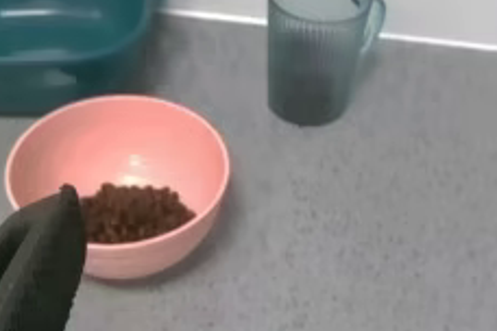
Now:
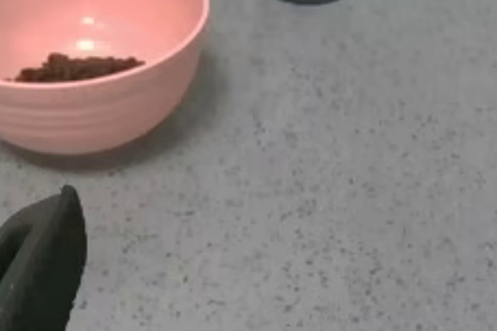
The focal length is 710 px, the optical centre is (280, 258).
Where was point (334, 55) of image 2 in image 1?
[328, 177]
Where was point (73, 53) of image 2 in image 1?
[120, 182]
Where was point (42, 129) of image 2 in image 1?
[103, 267]
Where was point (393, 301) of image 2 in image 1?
out of view
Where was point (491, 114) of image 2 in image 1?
[450, 235]
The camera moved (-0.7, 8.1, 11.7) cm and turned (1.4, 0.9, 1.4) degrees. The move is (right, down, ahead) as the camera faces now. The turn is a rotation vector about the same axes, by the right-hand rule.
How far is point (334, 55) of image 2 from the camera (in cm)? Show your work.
Same point in image 1: (328, 177)
Lens distortion: small
Corrected for the turn = (328, 177) rotated by (-1.4, -0.9, -1.4) degrees = (315, 194)
Disparity in y = 194 - 55 = 139 px
Pixels from centre = 194 - 258 = -64 px
Depth = (focal length * move down - pixels from centre * move ahead) / disparity = (710 * 8.1 - (-64) * 11.7) / 139 = (5751 - (-748.8)) / 139 = 6499.8 / 139 = 46.8 cm
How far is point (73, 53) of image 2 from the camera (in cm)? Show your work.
Same point in image 1: (120, 182)
Lens distortion: small
Corrected for the turn = (120, 182) rotated by (-1.4, -0.9, -1.4) degrees = (107, 203)
Disparity in y = 203 - 53 = 150 px
Pixels from centre = 203 - 258 = -55 px
Depth = (focal length * move down - pixels from centre * move ahead) / disparity = (710 * 8.1 - (-55) * 11.7) / 150 = (5751 - (-643.5)) / 150 = 6394.5 / 150 = 42.6 cm
